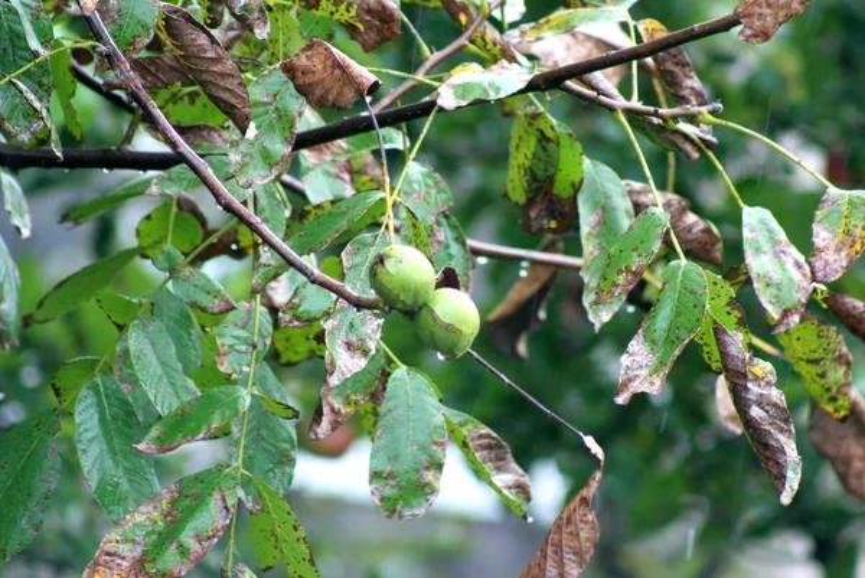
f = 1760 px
What does the green walnut near <449, 322> measure across?
Answer:
1.6 in.
In the real world which is larger: the thin twig near <524, 394> or the green leaf near <600, 232>?
Answer:
The green leaf.
Sanity check: how long is the spotted diseased leaf near <761, 412> really?
Answer:
4.6 in.
